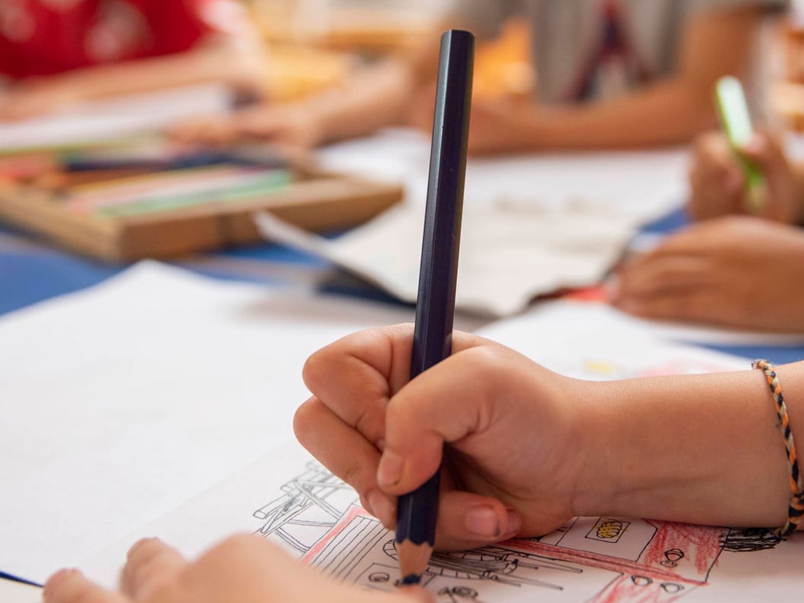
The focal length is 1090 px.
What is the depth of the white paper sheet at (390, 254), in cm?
67.8
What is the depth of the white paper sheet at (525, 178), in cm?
95.0
